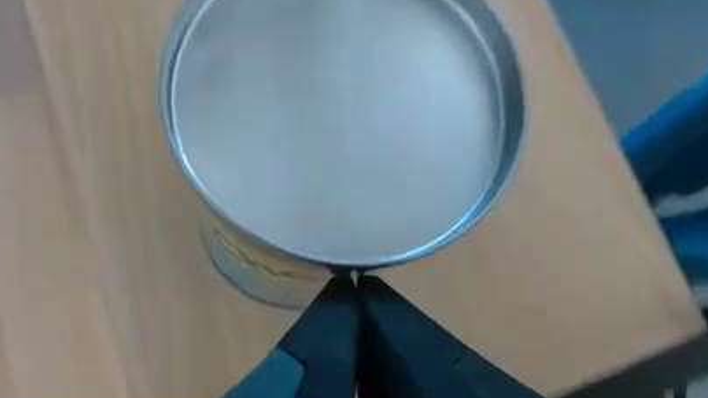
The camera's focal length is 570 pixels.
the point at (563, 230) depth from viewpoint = 21 cm
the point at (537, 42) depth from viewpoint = 24 cm
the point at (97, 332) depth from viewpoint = 31 cm
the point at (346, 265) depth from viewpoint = 10 cm
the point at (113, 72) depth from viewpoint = 20 cm
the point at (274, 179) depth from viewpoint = 11 cm
